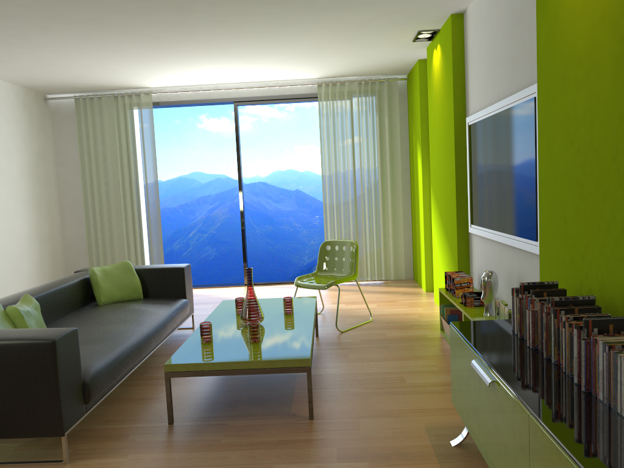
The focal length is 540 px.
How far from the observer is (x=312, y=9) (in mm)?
4152

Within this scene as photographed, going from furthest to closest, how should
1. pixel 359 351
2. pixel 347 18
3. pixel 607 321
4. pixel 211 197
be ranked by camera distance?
pixel 211 197, pixel 347 18, pixel 359 351, pixel 607 321

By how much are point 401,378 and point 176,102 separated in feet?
16.3

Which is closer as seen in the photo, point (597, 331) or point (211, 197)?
point (597, 331)

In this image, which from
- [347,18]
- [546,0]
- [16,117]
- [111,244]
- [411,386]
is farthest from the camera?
[111,244]

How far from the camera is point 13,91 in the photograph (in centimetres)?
624

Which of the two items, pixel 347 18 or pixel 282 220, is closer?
pixel 347 18

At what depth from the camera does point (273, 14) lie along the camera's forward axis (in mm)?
4221

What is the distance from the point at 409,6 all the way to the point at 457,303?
7.57 ft

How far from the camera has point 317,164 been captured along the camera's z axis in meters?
13.2

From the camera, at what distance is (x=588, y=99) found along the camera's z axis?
2.21m

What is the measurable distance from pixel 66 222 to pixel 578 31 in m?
6.66

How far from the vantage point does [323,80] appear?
6930 millimetres

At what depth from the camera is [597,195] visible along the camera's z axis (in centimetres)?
217

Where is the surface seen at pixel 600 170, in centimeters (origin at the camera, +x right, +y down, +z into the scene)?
(114, -25, 213)

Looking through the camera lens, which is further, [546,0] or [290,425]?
[290,425]

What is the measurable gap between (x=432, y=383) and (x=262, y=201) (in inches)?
402

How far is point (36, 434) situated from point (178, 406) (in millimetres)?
845

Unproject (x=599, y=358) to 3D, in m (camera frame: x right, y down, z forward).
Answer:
(0.88, 0.38, 1.65)

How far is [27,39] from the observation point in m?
4.55

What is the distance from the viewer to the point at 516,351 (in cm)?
217

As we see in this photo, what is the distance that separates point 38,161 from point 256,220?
6.93m

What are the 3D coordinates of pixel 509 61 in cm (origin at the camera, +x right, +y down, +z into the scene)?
(124, -109, 341)
